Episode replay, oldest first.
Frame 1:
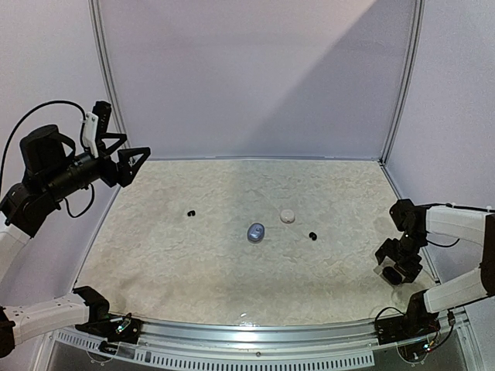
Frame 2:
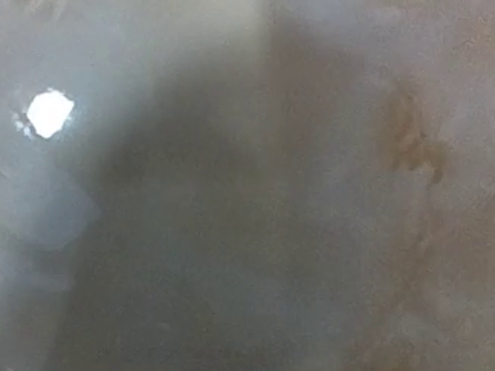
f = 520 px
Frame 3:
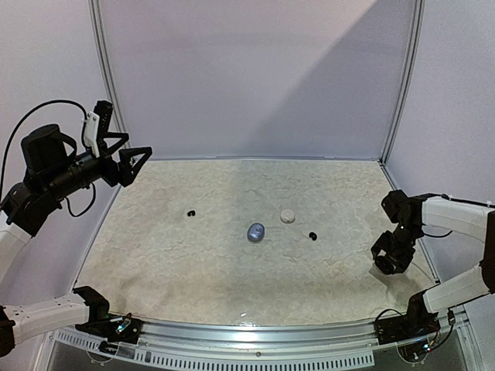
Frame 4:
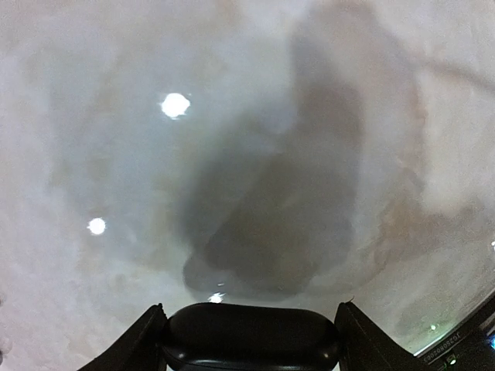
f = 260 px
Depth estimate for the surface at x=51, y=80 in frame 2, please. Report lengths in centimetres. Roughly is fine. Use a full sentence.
The surface at x=51, y=80 in frame 2 has a depth from the camera of 7 centimetres.

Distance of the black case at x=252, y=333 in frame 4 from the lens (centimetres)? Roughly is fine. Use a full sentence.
The camera is separated from the black case at x=252, y=333 in frame 4 by 7 centimetres.

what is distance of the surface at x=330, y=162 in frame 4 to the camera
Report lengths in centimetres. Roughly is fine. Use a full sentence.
Measured from the camera, the surface at x=330, y=162 in frame 4 is 9 centimetres away.

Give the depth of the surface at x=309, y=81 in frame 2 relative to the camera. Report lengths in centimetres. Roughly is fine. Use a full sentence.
The distance from the camera to the surface at x=309, y=81 in frame 2 is 7 centimetres.

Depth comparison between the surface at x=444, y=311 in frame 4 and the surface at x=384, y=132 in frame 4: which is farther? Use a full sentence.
When the surface at x=444, y=311 in frame 4 and the surface at x=384, y=132 in frame 4 are compared by camera distance, the farther is the surface at x=444, y=311 in frame 4.

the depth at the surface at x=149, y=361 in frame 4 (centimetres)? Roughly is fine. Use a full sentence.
Along the camera's viewing axis, the surface at x=149, y=361 in frame 4 is 6 centimetres out.

